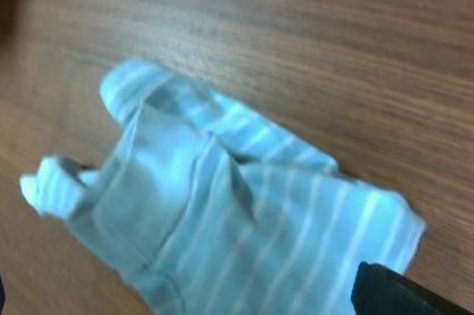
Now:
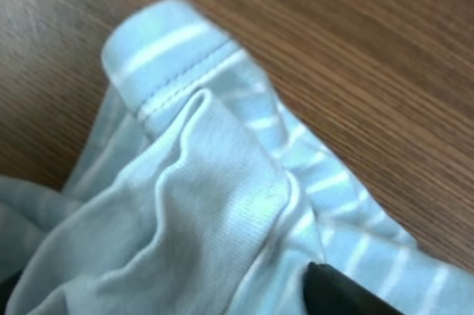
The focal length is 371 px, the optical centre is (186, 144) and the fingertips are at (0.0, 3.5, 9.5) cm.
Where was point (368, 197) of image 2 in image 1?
[295, 140]
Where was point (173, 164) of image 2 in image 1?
[132, 143]
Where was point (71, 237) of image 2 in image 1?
[95, 190]
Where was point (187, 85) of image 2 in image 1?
[138, 98]
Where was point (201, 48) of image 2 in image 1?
[141, 81]
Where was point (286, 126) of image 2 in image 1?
[223, 107]
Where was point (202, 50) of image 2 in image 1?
[141, 82]
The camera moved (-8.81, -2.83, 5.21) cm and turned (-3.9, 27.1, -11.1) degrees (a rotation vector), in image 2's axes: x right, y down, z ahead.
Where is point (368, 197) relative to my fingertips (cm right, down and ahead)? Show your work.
In image 1: (295, 140)
Lens distortion: small
Corrected for the turn = (295, 140) rotated by (3.9, -27.1, 11.1) degrees = (118, 118)
Parallax in x = 118 - 368 = -250 px
Pixels from centre = 118 - 186 = -68 px
Depth = (focal length * move right - pixels from centre * move ahead) / parallax = (371 * (-8.81) - (-68) * 5.21) / (-250) = (-3268.51 - (-354.28)) / (-250) = -2914.23 / (-250) = 11.7 cm
Right of the camera = (x - centre x) * depth / focal length = (368 - 186) * 11.7 / 371 = 5.7 cm
Down from the camera = (y - centre y) * depth / focal length = (197 - 144) * 11.7 / 371 = 1.7 cm
From the fingertips = (right, down, depth) - fingertips = (5.7, 1.7, 11.7) - (0.0, 3.5, 9.5) = (5.7, -1.8, 2.2) cm
Between the fingers? no
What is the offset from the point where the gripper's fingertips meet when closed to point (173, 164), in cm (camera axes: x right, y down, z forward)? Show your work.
In image 1: (132, 143)
Lens distortion: small
Corrected for the turn = (132, 143) rotated by (3.9, -27.1, 11.1) degrees = (-72, 82)
Parallax in x = -72 - 173 = -245 px
Pixels from centre = -72 - 186 = -258 px
Depth = (focal length * move right - pixels from centre * move ahead) / parallax = (371 * (-8.81) - (-258) * 5.21) / (-245) = (-3268.51 - (-1344.18)) / (-245) = -1924.33 / (-245) = 7.9 cm
Right of the camera = (x - centre x) * depth / focal length = (173 - 186) * 7.9 / 371 = -0.3 cm
Down from the camera = (y - centre y) * depth / focal length = (164 - 144) * 7.9 / 371 = 0.4 cm
From the fingertips = (right, down, depth) - fingertips = (-0.3, 0.4, 7.9) - (0.0, 3.5, 9.5) = (-0.3, -3.1, -1.6) cm
Between the fingers? no
